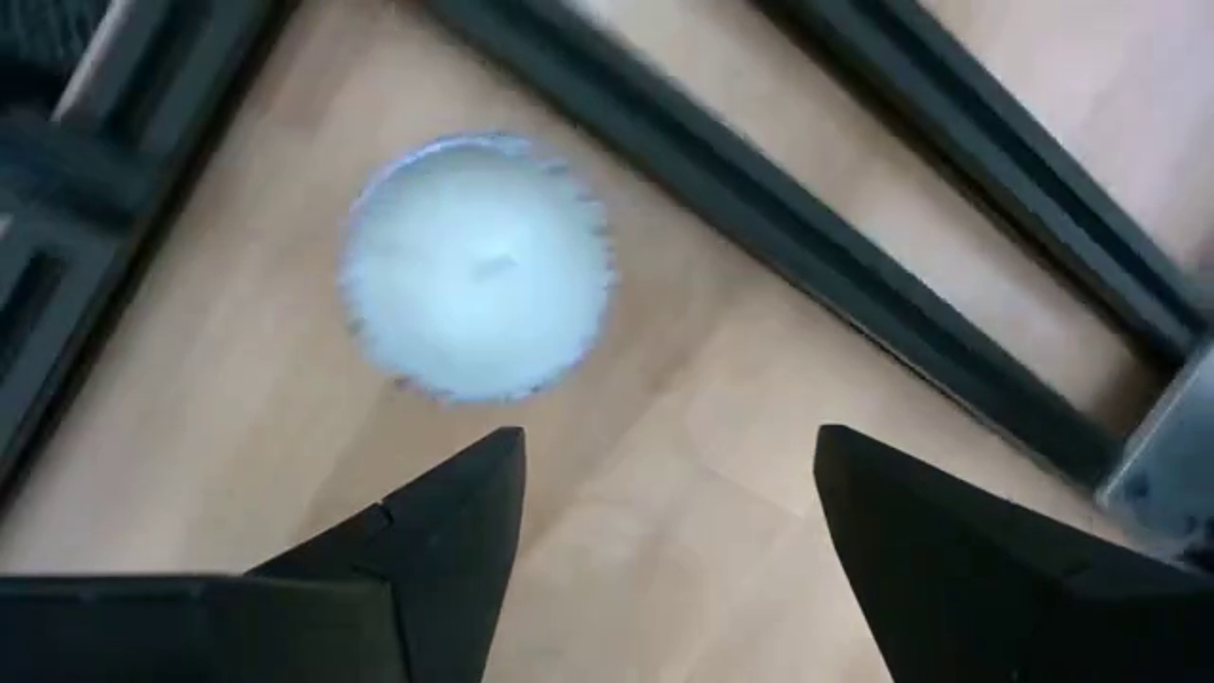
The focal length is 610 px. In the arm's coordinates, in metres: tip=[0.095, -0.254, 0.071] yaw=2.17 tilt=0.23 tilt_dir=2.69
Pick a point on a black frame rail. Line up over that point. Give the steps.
Black frame rail: pixel (533, 35)
Going straight down, the gripper lands at: (592, 342)
Error right in the image ≈ -0.017 m
Error up in the image ≈ 0.082 m
Image right, in the arm's axes = (cos(yaw), sin(yaw)) = (cos(2.17), sin(2.17)) = (-0.564, 0.826)
Image up, in the arm's axes = (-sin(yaw), cos(yaw)) = (-0.826, -0.564)
Move = error right · image right + error up · image up = -0.017 · (-0.564, 0.826) + 0.082 · (-0.826, -0.564) = (-0.058, -0.060) m
Target = tip + move = (0.095, -0.254) + (-0.058, -0.060) = (0.037, -0.314) m
Distance to move = √((-0.058)² + (-0.060)²) = 0.083 m
Lined up before moving (within 0.02 m)? 0.083 ≥ 0.02, so no
